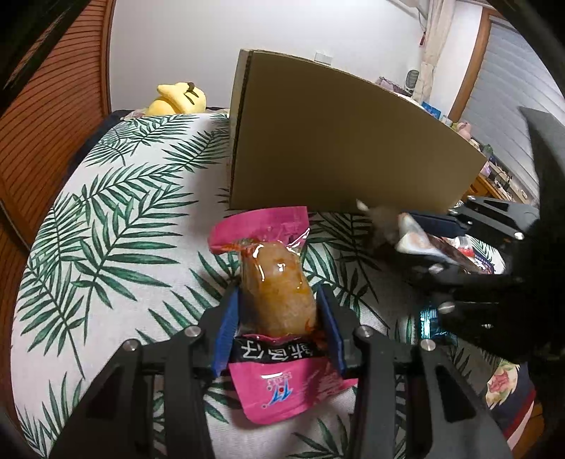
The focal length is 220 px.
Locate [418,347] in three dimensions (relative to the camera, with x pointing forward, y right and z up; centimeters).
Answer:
(6.2, 5.2, -4.3)

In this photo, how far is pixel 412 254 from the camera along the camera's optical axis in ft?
0.41

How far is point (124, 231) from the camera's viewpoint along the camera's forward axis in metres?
0.14

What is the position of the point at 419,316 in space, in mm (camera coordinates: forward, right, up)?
(145, 116, -69)

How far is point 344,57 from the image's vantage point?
57.79 inches

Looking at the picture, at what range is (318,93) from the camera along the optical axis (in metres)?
0.11

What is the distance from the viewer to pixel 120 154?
0.20 m

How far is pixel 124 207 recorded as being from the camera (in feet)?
0.49

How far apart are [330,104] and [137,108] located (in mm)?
2121

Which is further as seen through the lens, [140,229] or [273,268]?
[140,229]

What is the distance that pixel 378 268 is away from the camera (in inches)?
6.73

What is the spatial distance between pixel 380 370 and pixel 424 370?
0.02m

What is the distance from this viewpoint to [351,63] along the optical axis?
151.7 centimetres

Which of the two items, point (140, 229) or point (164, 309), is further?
point (140, 229)

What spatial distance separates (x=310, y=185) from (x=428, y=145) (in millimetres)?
118

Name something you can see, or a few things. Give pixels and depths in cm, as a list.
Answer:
- yellow plush toy (180, 99): 63.9 cm
- pink snack pack (274, 311): 9.4 cm
- white snack bag (413, 237): 13.1 cm
- cardboard box (335, 141): 14.0 cm

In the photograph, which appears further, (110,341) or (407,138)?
(407,138)

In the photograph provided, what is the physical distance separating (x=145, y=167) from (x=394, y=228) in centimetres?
24.2
